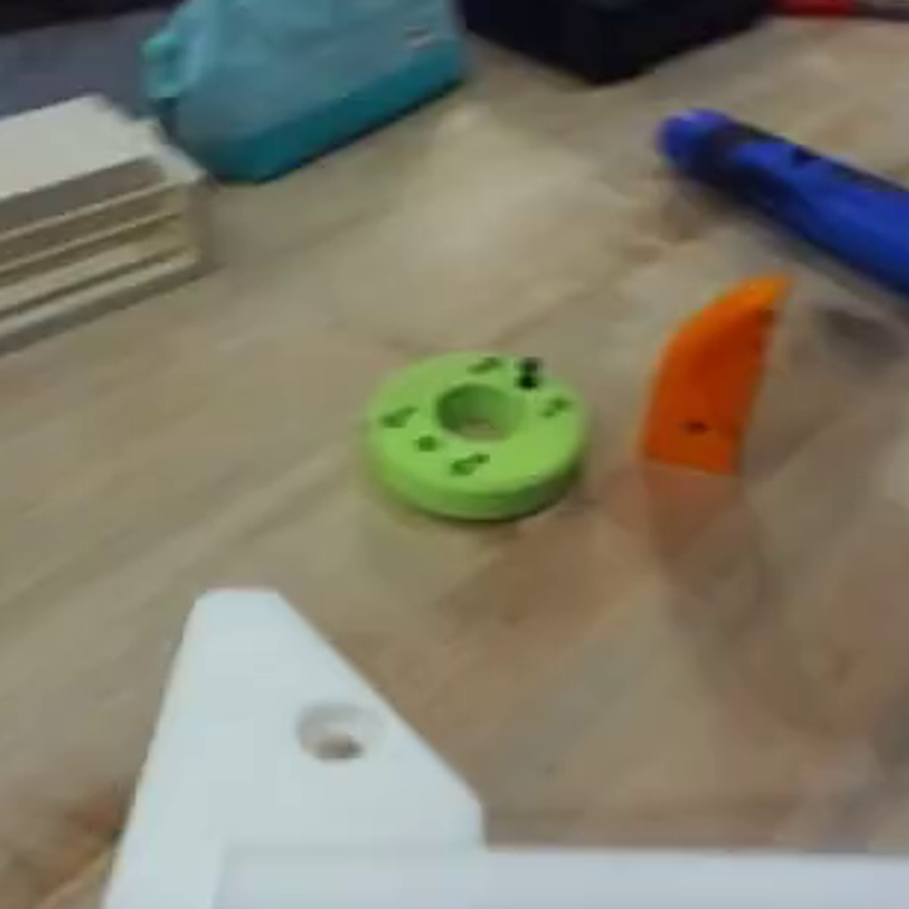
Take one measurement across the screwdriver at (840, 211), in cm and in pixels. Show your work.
Physical size ≈ 4.4 cm
Edges: (818, 250), (863, 174)
Size in pixels = √((863 - 818)² + (250 - 174)²) = 88 px
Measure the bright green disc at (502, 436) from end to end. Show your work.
Physical size ≈ 8.7 cm
Edges: (364, 436), (585, 436)
Size in pixels = 585 - 364 = 221 px
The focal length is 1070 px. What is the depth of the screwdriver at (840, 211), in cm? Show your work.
Depth = focal length × physical size / size in pixels = 1070 × 4.4 / 88 = 53.5 cm
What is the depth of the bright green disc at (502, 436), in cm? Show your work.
Depth = focal length × physical size / size in pixels = 1070 × 8.7 / 221 = 42.1 cm
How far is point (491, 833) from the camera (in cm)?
32.9
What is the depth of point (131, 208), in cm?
50.7
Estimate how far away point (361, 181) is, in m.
0.623
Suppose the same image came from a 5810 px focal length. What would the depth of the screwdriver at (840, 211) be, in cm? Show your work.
Depth = focal length × physical size / size in pixels = 5810 × 4.4 / 88 = 290.5 cm
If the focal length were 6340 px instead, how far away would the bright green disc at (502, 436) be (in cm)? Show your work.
Depth = focal length × physical size / size in pixels = 6340 × 8.7 / 221 = 249.6 cm
